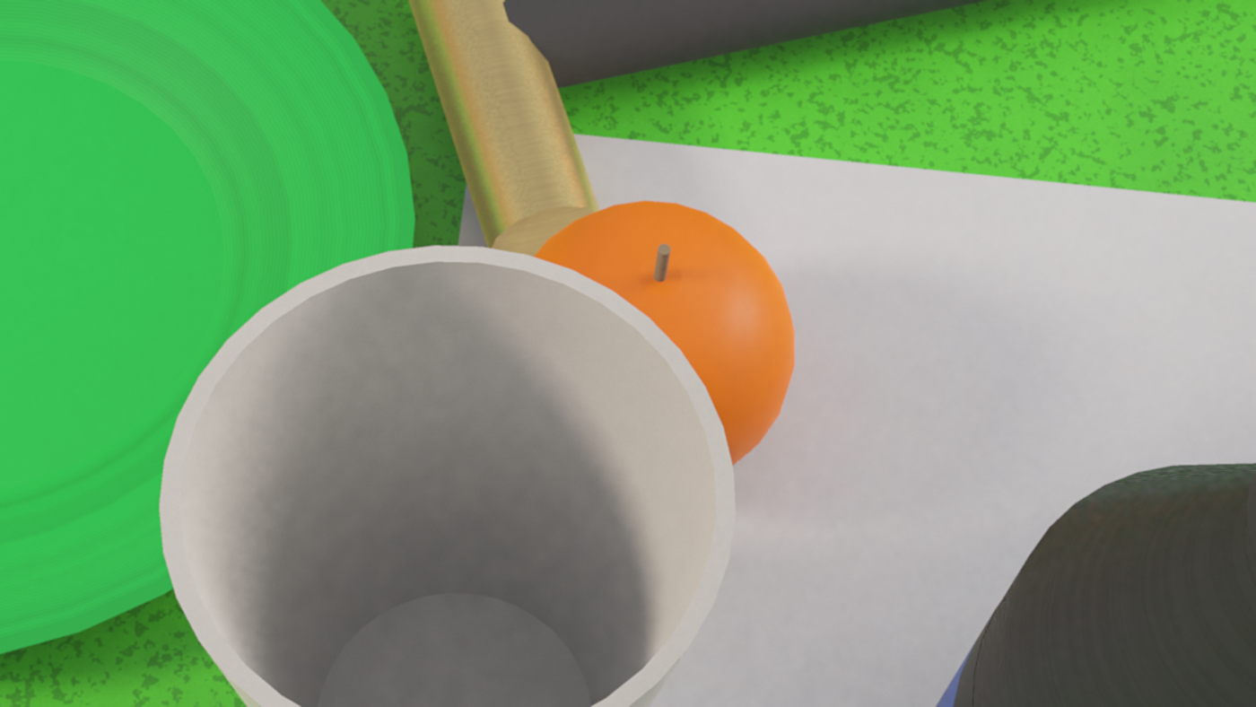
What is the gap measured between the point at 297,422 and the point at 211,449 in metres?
0.027

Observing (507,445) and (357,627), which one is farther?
(357,627)

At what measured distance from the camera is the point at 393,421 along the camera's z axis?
35.6cm

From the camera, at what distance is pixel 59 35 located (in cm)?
47.3

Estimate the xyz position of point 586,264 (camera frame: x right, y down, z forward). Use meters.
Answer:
(-0.008, -0.018, 0.395)

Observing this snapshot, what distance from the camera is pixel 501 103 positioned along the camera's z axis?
1.460ft

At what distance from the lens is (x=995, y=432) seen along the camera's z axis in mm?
443

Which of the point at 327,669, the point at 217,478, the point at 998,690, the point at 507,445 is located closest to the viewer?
the point at 998,690

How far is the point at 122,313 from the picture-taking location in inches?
17.35

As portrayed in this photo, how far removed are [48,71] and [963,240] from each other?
21.9 cm

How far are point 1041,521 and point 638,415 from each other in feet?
0.444

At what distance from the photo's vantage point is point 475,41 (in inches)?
17.86

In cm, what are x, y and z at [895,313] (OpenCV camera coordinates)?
(6.1, -0.9, 45.7)

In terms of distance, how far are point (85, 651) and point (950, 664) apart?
7.01 inches

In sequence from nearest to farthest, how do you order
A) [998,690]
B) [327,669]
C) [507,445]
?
[998,690]
[507,445]
[327,669]

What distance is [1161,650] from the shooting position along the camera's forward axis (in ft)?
0.801

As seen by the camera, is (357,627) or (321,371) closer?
(321,371)

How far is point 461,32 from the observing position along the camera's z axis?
0.456 metres

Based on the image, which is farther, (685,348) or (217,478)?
(685,348)

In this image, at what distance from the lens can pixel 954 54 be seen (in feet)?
1.633

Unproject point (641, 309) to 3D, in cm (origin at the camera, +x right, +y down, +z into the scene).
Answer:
(0.3, -0.8, 38.8)

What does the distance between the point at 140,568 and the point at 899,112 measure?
0.698ft

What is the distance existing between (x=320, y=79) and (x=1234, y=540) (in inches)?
10.95
